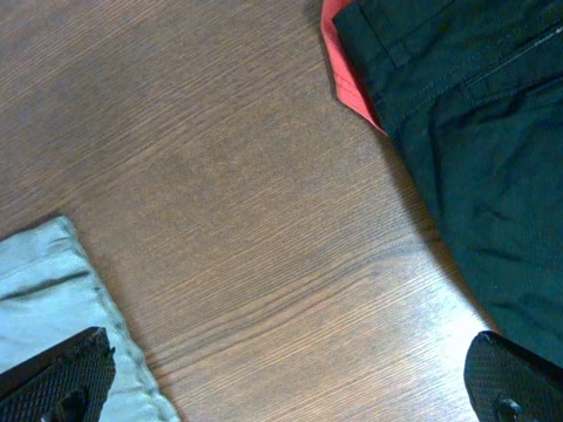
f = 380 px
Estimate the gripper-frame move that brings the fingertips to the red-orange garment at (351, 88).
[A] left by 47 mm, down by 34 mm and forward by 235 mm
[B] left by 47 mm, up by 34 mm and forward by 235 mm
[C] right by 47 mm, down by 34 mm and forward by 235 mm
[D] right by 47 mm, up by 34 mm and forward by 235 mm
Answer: [D]
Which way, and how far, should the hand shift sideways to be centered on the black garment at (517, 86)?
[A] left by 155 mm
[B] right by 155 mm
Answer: [B]
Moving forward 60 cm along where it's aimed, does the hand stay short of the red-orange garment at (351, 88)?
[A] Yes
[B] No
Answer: [B]
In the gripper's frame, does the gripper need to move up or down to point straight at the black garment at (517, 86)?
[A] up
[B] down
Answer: [A]
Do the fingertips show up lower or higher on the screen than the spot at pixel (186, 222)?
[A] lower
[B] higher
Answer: [A]
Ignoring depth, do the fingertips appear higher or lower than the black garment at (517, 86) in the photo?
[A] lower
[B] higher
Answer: [A]
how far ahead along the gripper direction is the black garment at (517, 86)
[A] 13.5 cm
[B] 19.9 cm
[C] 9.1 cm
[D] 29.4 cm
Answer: [B]
